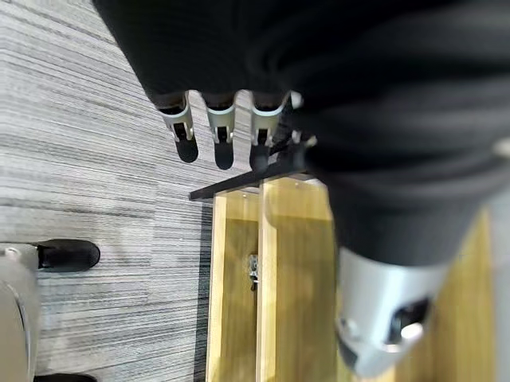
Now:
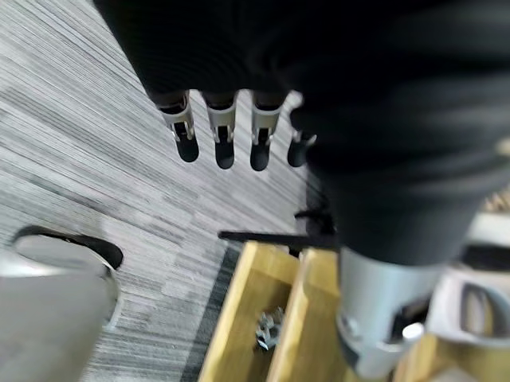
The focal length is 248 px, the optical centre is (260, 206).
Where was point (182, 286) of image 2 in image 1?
[170, 254]
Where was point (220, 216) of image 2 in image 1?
[184, 179]
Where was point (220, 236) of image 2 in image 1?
[191, 198]
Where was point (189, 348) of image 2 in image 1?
[195, 306]
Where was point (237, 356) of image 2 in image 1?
[239, 298]
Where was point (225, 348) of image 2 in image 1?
[224, 295]
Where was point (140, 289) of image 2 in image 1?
[129, 268]
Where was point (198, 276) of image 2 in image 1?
[181, 242]
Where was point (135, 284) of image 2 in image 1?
[122, 266]
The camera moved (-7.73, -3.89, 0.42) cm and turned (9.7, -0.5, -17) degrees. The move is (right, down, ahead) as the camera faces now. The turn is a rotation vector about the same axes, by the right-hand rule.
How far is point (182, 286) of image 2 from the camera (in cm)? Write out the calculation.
Match in image 1: (170, 254)
Lens distortion: small
Without the rotation = (170, 254) rotated by (-9.7, 0.5, 17) degrees = (152, 269)
Disparity in x = 152 - 182 = -30 px
Pixels from centre = 152 - 260 = -108 px
Depth = (focal length * move right - pixels from centre * move ahead) / disparity = (248 * (-7.73) - (-108) * 0.42) / (-30) = (-1917.04 - (-45.36)) / (-30) = -1871.68 / (-30) = 62.4 cm
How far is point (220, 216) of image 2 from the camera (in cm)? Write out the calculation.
Match in image 1: (184, 179)
Lens distortion: small
Without the rotation = (184, 179) rotated by (-9.7, 0.5, 17) degrees = (192, 200)
Disparity in x = 192 - 220 = -28 px
Pixels from centre = 192 - 260 = -68 px
Depth = (focal length * move right - pixels from centre * move ahead) / disparity = (248 * (-7.73) - (-68) * 0.42) / (-28) = (-1917.04 - (-28.56)) / (-28) = -1888.48 / (-28) = 67.4 cm
